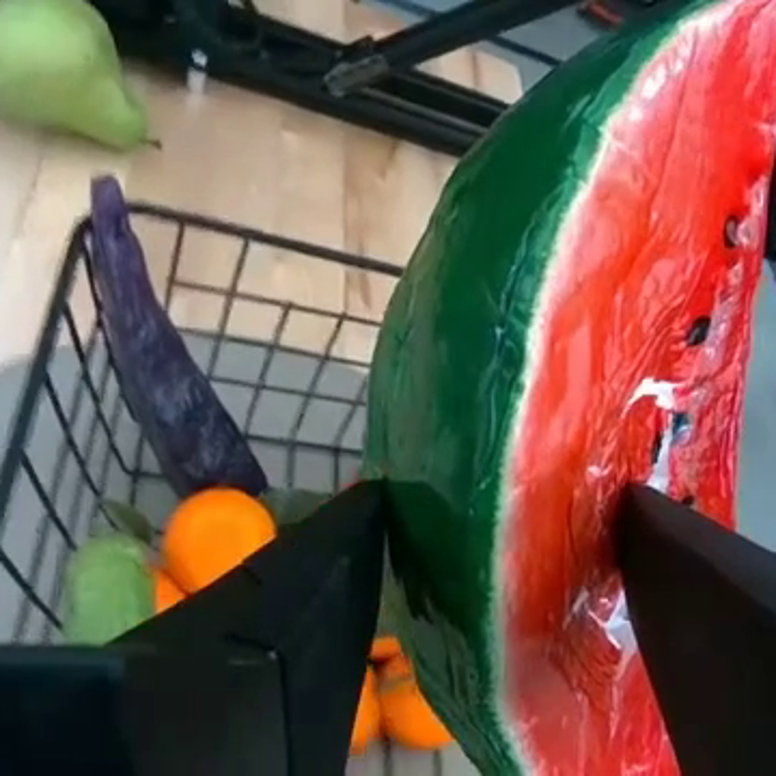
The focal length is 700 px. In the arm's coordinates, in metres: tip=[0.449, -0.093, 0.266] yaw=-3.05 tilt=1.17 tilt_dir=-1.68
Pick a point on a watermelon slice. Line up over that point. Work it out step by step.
Watermelon slice: at (587, 324)
Where the gripper would land: (505, 515)
Offset right in the picture: about -0.007 m, after correcting for the viewing angle (in raw pixels, the point is right of the landing spot)
Offset up in the picture: about 0.005 m
Picture right, in the arm's axes = (cos(yaw), sin(yaw)) = (cos(-3.05), sin(-3.05)) = (-0.996, -0.091)
Picture up, in the arm's axes = (-sin(yaw), cos(yaw)) = (0.091, -0.996)
Move = offset right * picture right + offset up * picture up = -0.007 * (-0.996, -0.091) + 0.005 * (0.091, -0.996) = (0.007, -0.004) m
Target = tip + move = (0.449, -0.093) + (0.007, -0.004) = (0.456, -0.097) m
Length of the move = sqrt(0.007^2 + (-0.004)^2) = 0.008 m
Already lined up (within 0.02 m)? 0.008 < 0.02, so yes
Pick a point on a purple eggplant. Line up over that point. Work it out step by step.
Purple eggplant: at (158, 348)
Where the gripper would land: (505, 515)
Offset right in the picture: about -0.073 m
Offset up in the picture: about 0.149 m
Picture right, in the arm's axes = (cos(yaw), sin(yaw)) = (cos(-3.05), sin(-3.05)) = (-0.996, -0.091)
Picture up, in the arm's axes = (-sin(yaw), cos(yaw)) = (0.091, -0.996)
Move = offset right * picture right + offset up * picture up = -0.073 * (-0.996, -0.091) + 0.149 * (0.091, -0.996) = (0.086, -0.142) m
Target = tip + move = (0.449, -0.093) + (0.086, -0.142) = (0.535, -0.235) m
Length of the move = sqrt(0.086^2 + (-0.142)^2) = 0.166 m
Already lined up (within 0.02 m)? 0.166 >= 0.02, so no
